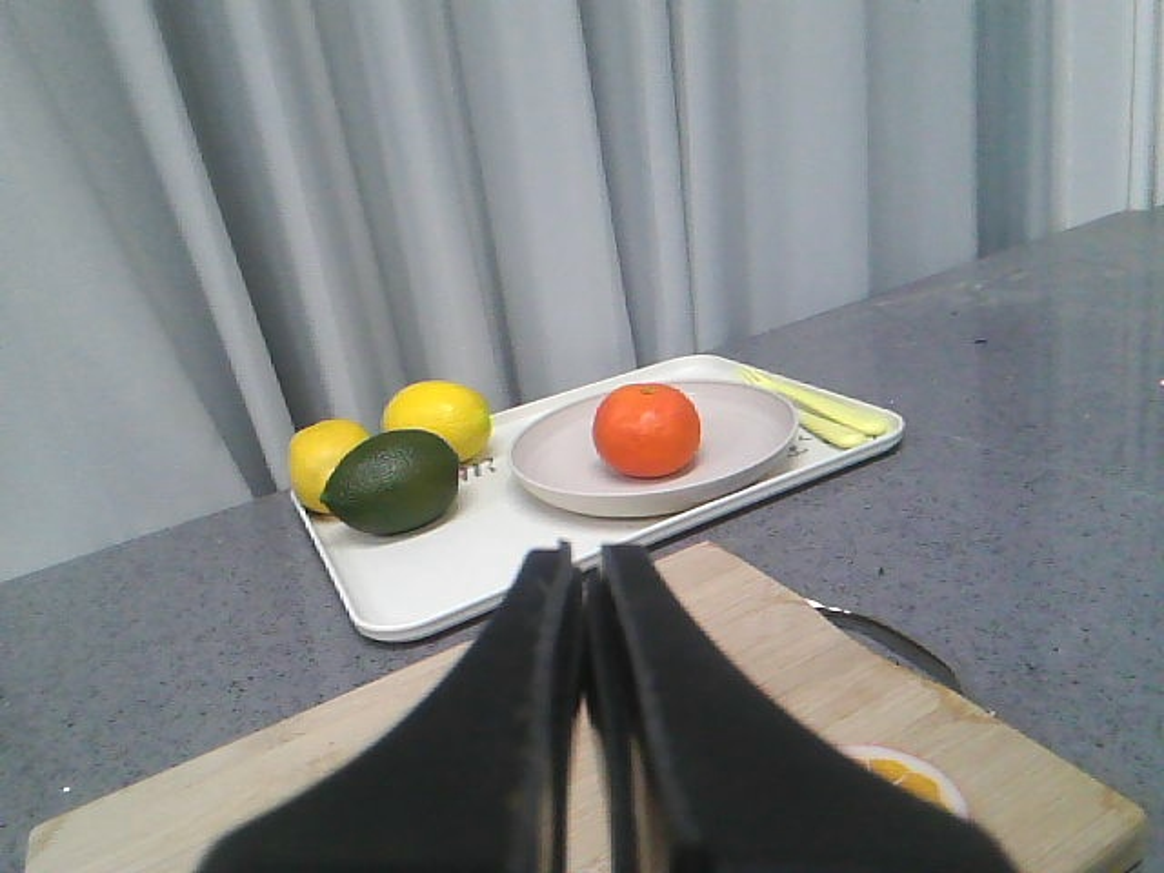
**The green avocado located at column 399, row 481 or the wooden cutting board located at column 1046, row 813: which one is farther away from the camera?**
The green avocado.

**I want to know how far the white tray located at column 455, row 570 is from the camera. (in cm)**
51.7 cm.

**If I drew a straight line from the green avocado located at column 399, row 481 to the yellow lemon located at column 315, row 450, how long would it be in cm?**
8.4 cm.

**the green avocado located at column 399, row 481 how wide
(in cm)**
7.8 cm.

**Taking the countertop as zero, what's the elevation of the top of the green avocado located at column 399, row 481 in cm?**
6.2 cm.

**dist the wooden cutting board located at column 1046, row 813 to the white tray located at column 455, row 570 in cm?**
32.1 cm.

